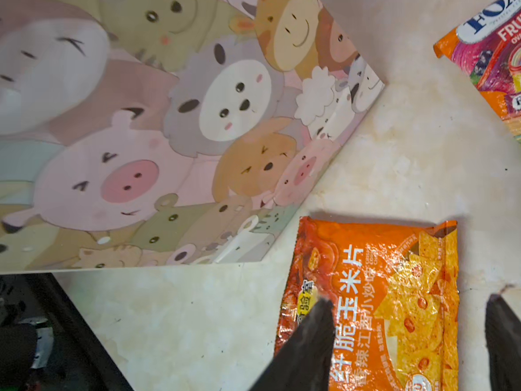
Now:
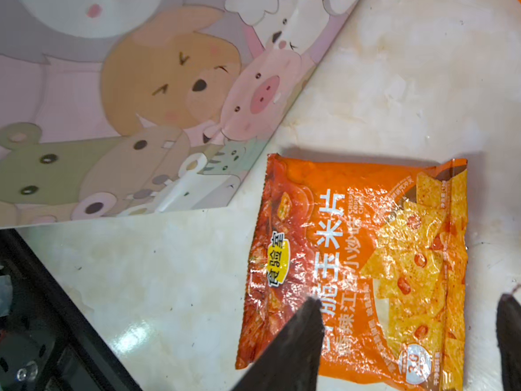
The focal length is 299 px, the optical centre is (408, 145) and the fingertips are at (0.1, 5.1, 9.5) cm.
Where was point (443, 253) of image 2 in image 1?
[440, 297]
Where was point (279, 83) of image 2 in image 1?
[315, 162]
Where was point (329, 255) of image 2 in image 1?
[349, 299]
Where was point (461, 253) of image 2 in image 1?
[454, 296]
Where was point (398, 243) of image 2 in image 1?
[405, 289]
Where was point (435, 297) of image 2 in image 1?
[434, 334]
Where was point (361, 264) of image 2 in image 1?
[375, 306]
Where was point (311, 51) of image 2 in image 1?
[340, 138]
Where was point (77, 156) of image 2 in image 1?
[187, 216]
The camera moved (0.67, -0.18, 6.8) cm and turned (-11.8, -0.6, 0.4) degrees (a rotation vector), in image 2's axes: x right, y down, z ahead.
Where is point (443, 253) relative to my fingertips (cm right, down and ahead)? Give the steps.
Match in image 1: (440, 297)
Lens distortion: small, but non-square pixels can throw off triangulation
Estimated depth ≈ 18.3 cm
Right of the camera ≈ 2.2 cm
Down from the camera ≈ 6.2 cm
Offset = (right, down, depth) - fingertips = (2.2, 6.2, 18.3) - (0.1, 5.1, 9.5) = (2.1, 1.1, 8.8) cm
Would closing now pinch that exact spot? no
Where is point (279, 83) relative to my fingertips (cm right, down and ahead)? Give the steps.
Match in image 1: (315, 162)
Lens distortion: small
With the camera's turn undone = (315, 162) rotated by (11.8, 0.6, -0.4) degrees = (317, 101)
Parallax in x = 317 - 279 = 38 px
Pixels from centre = 317 - 408 = -91 px
Depth = (focal length × move right - pixels from centre × move ahead) / parallax = (299 × 0.67 - (-91) × 6.8) / 38 = (200.33 - (-618.8)) / 38 = 819.13 / 38 = 21.6 cm
Right of the camera ≈ -9.3 cm
Down from the camera ≈ -4.2 cm
Offset = (right, down, depth) - fingertips = (-9.3, -4.2, 21.6) - (0.1, 5.1, 9.5) = (-9.4, -9.3, 12.1) cm
Would closing now pinch that exact spot? no
